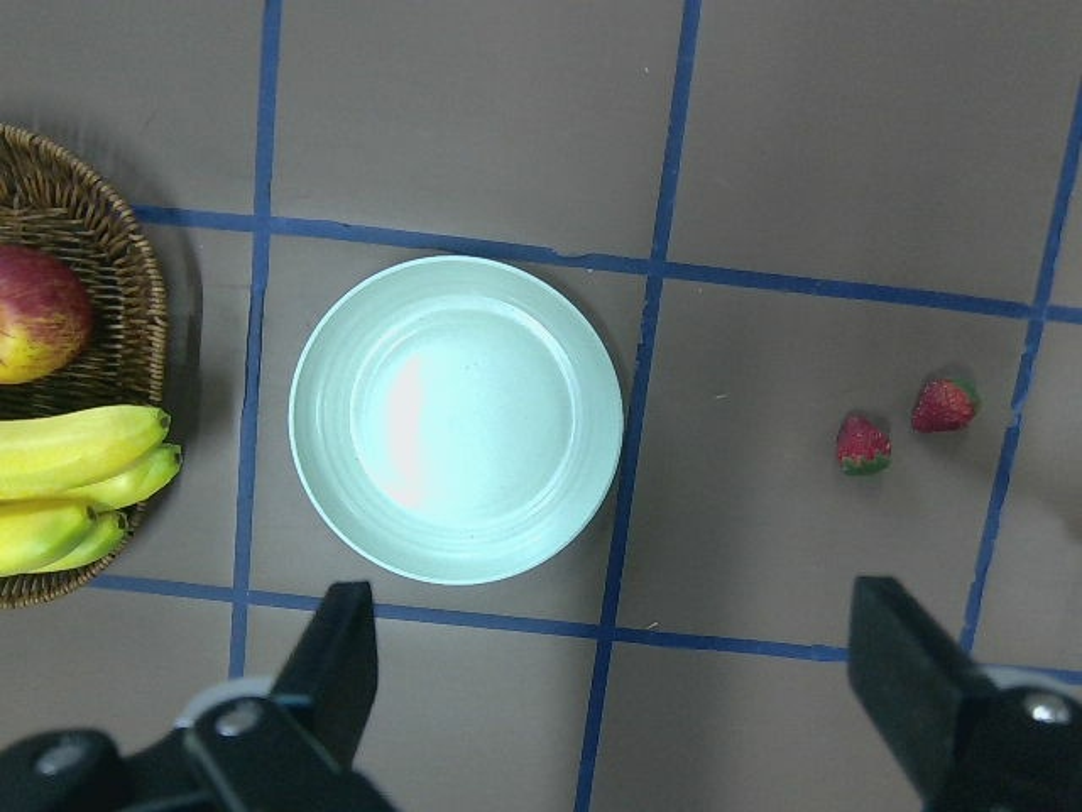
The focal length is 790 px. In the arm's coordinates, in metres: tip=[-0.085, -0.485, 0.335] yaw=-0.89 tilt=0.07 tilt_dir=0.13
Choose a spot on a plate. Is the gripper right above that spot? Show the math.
Plate: pixel (457, 410)
Going straight down, the gripper lands at: (566, 389)
Error right in the picture ~ -0.066 m
Error up in the picture ~ -0.012 m
Picture right, in the arm's axes = (cos(yaw), sin(yaw)) = (cos(-0.89), sin(-0.89)) = (0.629, -0.777)
Picture up, in the arm's axes = (-sin(yaw), cos(yaw)) = (0.777, 0.629)
Move = error right * picture right + error up * picture up = -0.066 * (0.629, -0.777) + (-0.012) * (0.777, 0.629) = (-0.051, 0.044) m
Goal = tip + move = (-0.085, -0.485) + (-0.051, 0.044) = (-0.136, -0.441) m
Distance to move = sqrt((-0.051)**2 + 0.044**2) = 0.067 m
Lined up (within 0.02 m)? 0.067 >= 0.02, so no
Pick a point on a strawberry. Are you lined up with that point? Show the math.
Strawberry: pixel (863, 444)
Going straight down, the gripper lands at: (566, 389)
Error right in the picture ~ 0.176 m
Error up in the picture ~ -0.035 m
Picture right, in the arm's axes = (cos(yaw), sin(yaw)) = (cos(-0.89), sin(-0.89)) = (0.629, -0.777)
Picture up, in the arm's axes = (-sin(yaw), cos(yaw)) = (0.777, 0.629)
Move = error right * picture right + error up * picture up = 0.176 * (0.629, -0.777) + (-0.035) * (0.777, 0.629) = (0.084, -0.159) m
Goal = tip + move = (-0.085, -0.485) + (0.084, -0.159) = (-0.001, -0.644) m
Distance to move = sqrt(0.084**2 + (-0.159)**2) = 0.180 m
Lined up (within 0.02 m)? 0.180 >= 0.02, so no
